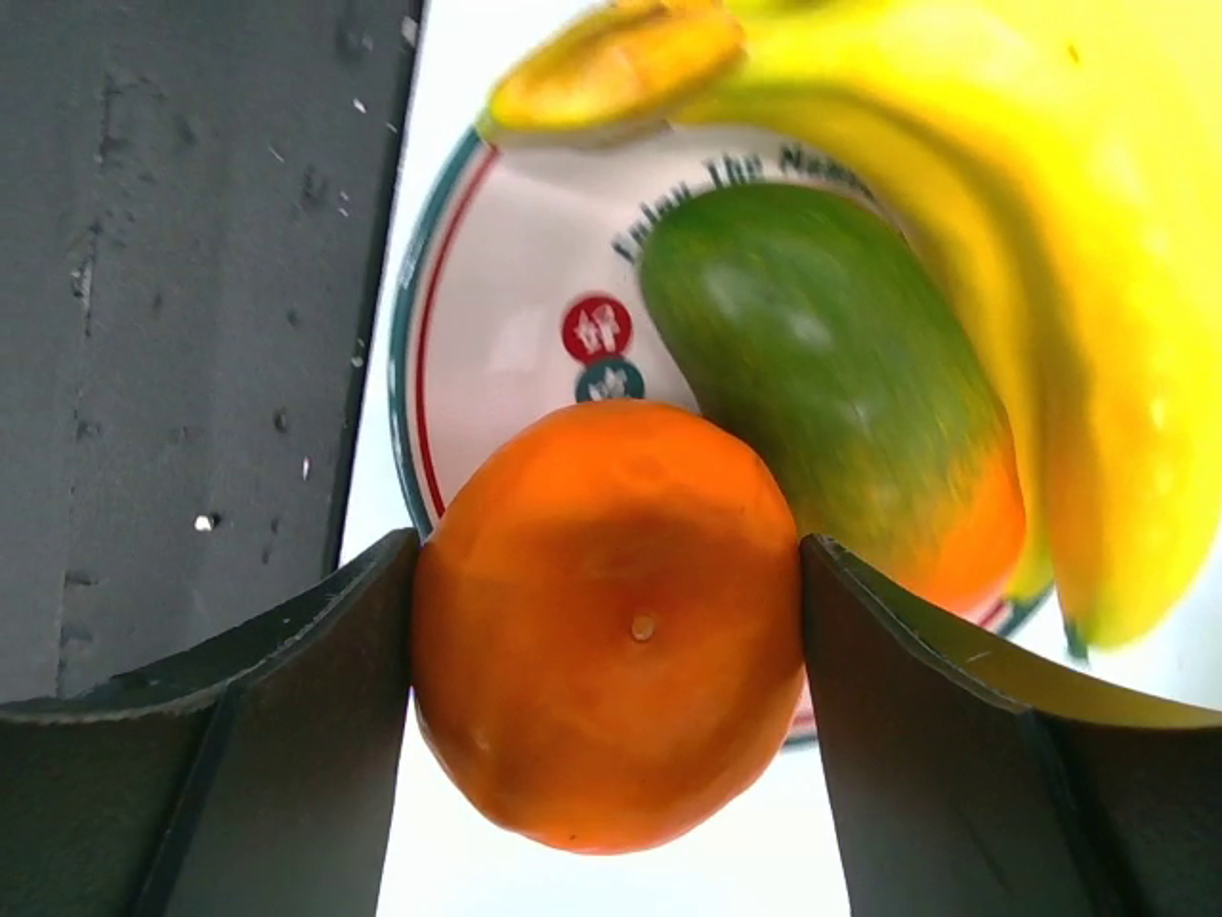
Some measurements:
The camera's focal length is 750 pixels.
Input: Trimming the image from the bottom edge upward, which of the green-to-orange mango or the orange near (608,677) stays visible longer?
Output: The green-to-orange mango.
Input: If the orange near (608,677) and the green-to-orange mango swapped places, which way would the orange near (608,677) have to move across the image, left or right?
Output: Right.
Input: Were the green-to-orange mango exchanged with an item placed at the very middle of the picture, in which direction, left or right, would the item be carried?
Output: Right.
